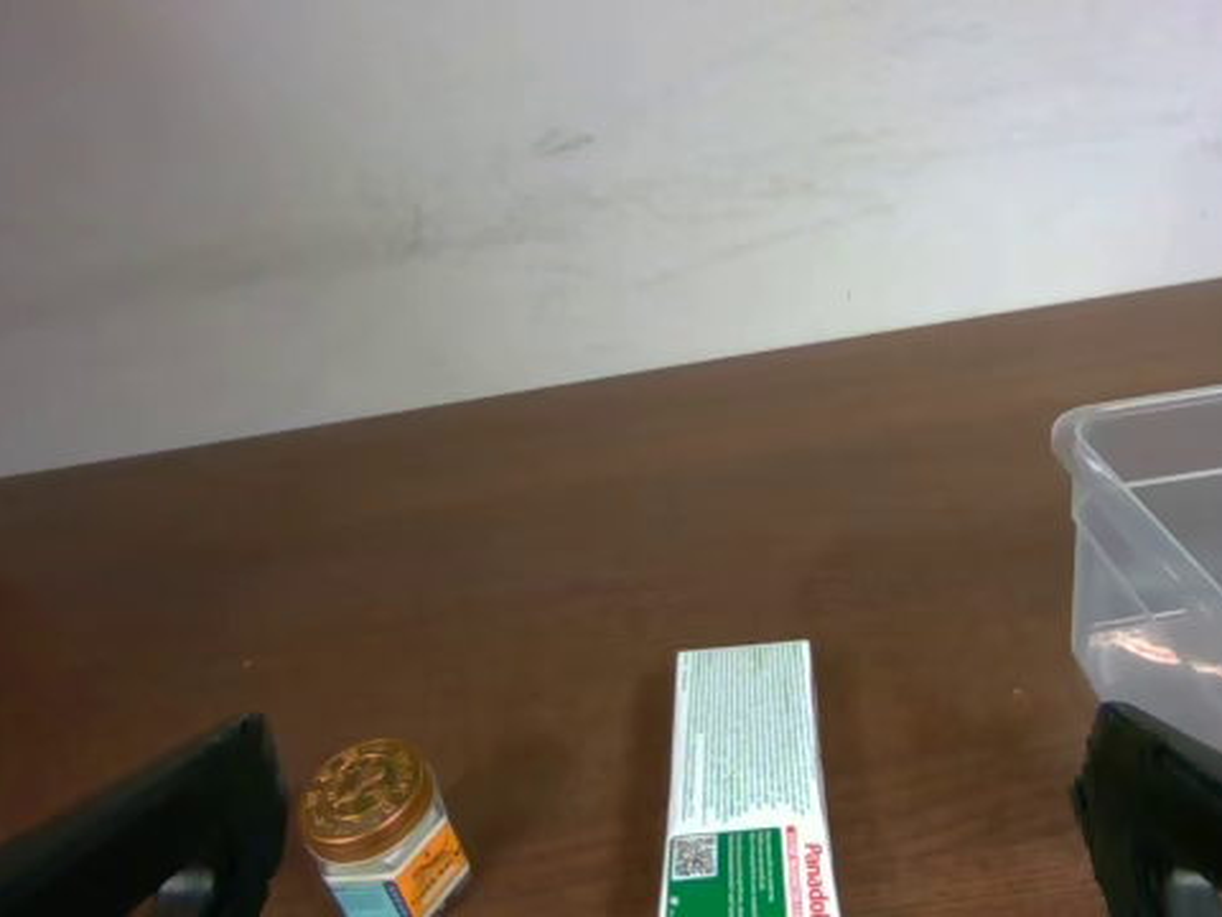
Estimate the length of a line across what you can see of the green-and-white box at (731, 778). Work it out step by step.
Real size ≈ 4.9 cm
Endpoints: (670, 778), (823, 778)
Apparent size = 823 - 670 = 153 px
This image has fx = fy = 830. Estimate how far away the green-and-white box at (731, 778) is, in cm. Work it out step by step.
Distance from the camera = focal length · real size / apparent size = 830 · 4.9 / 153 = 26.6 cm
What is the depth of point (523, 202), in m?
0.57
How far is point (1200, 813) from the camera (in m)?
0.07
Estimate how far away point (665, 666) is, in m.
0.35
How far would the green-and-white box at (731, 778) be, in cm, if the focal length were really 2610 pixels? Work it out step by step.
Distance from the camera = focal length · real size / apparent size = 2610 · 4.9 / 153 = 83.6 cm
